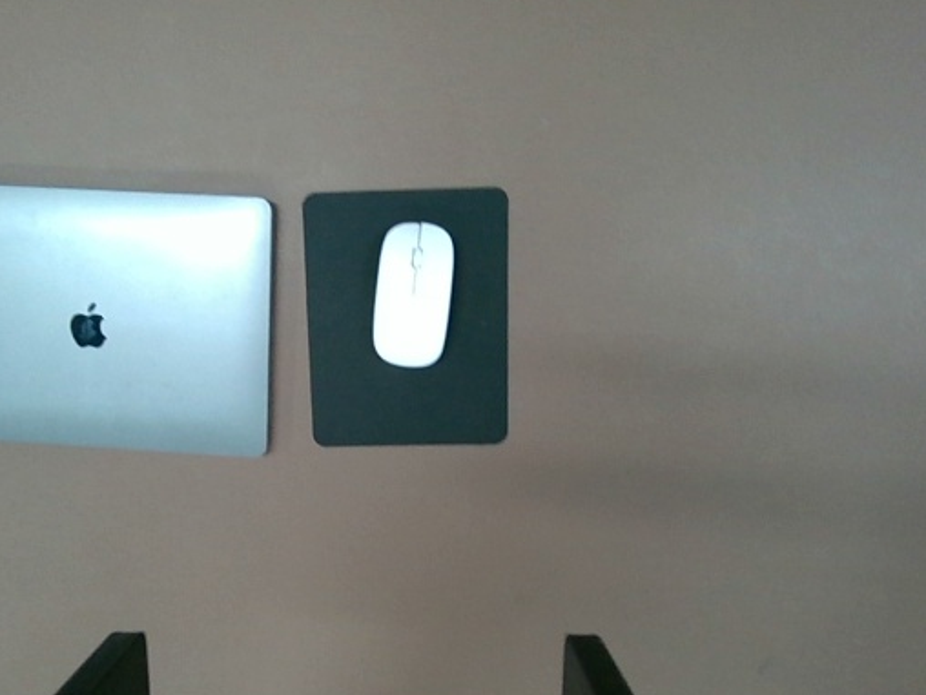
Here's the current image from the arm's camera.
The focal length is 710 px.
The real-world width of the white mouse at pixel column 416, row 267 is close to 61mm.
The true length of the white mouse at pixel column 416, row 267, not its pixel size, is 115mm.
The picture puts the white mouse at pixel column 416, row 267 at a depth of 558mm.
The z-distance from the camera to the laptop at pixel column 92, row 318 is 582mm.
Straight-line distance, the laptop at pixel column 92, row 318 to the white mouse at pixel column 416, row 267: 271mm.
